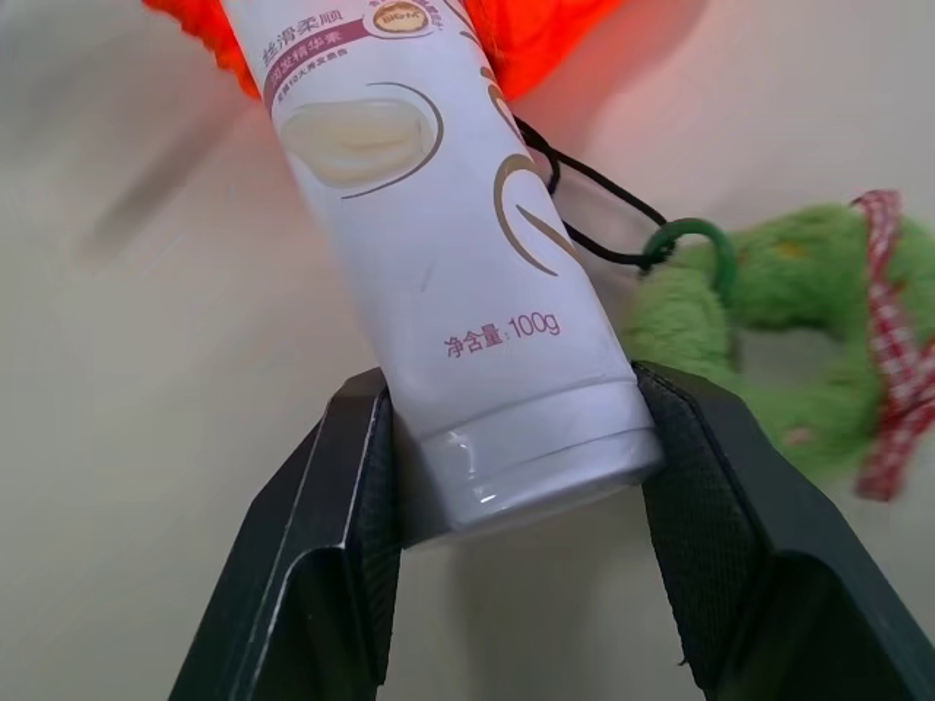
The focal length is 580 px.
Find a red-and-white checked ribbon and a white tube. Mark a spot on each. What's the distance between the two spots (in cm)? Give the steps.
Red-and-white checked ribbon: at (903, 364), depth ≈ 9.7 cm
White tube: at (520, 409), depth ≈ 7.6 cm
Gap in the image plane ≈ 6.8 cm
Depth gap = 9.7 − 7.6 = 2.1 cm
Total distance = √(gap in the image plane² + depth gap²) = √(6.8² + 2.1²) = 7.1 cm
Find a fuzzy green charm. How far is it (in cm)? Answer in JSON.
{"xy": [799, 262], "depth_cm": 11.2}
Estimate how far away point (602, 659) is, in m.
0.084
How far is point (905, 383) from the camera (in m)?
0.096
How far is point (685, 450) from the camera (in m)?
0.073
